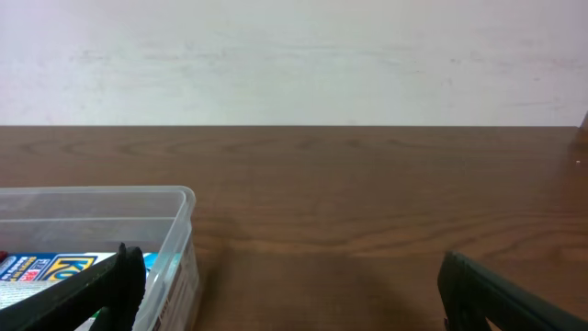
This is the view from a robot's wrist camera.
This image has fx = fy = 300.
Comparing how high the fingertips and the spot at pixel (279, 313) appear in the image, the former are higher.
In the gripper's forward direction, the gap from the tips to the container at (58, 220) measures 15.5 cm.
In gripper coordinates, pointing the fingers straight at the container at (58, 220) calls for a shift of 21.8 cm to the left and 9.0 cm down.
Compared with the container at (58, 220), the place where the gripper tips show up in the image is lower.
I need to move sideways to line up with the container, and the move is 21.8 cm to the left.
